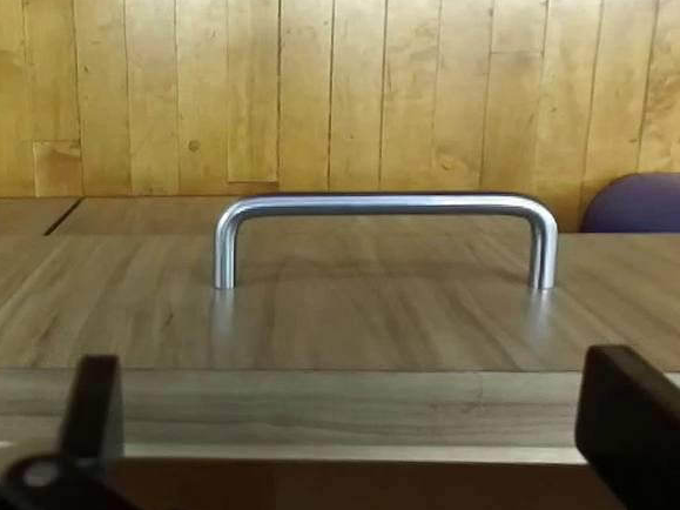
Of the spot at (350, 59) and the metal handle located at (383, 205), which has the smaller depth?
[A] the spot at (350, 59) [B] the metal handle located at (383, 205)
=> B
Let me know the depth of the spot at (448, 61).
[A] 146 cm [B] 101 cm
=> B
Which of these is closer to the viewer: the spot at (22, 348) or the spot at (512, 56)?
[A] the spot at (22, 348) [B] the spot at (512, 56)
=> A
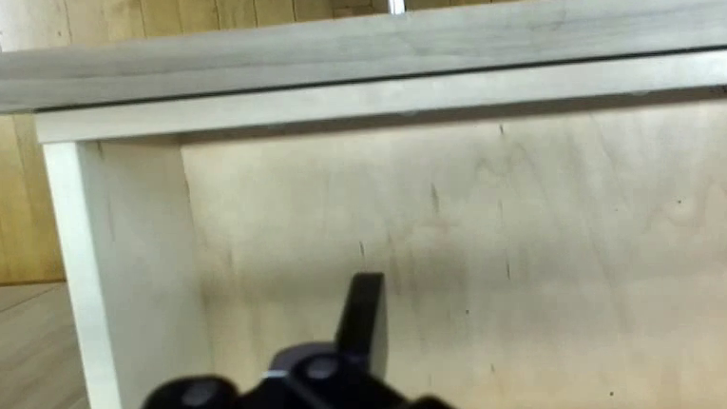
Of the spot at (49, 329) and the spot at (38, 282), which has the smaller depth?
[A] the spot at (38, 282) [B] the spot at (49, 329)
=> B
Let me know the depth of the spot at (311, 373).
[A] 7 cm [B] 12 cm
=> B
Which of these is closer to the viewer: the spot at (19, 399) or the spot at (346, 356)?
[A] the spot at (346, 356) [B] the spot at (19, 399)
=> A
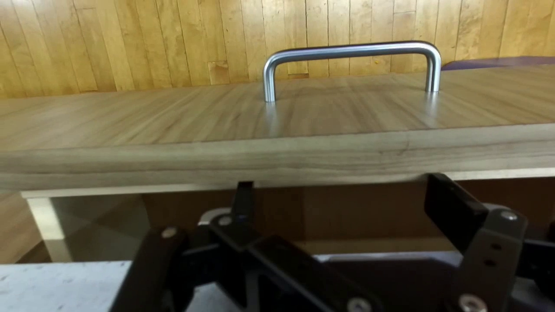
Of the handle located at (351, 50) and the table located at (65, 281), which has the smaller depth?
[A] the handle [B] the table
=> B
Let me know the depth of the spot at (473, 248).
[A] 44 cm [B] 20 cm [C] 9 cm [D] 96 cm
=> C
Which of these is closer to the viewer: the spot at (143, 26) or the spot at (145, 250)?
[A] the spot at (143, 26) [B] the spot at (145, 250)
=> B
